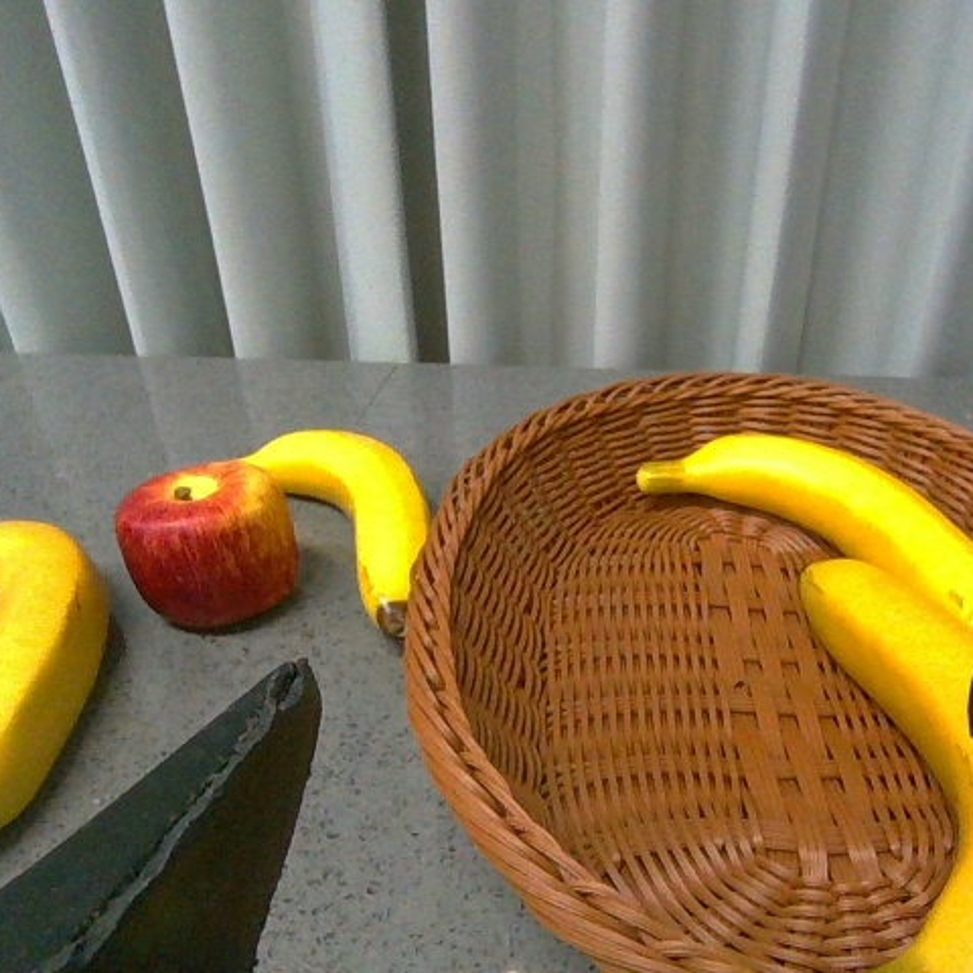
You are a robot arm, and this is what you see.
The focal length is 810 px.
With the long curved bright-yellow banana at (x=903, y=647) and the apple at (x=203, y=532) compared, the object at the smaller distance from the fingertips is the long curved bright-yellow banana.
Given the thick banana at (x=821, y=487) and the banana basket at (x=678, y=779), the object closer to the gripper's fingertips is the banana basket.
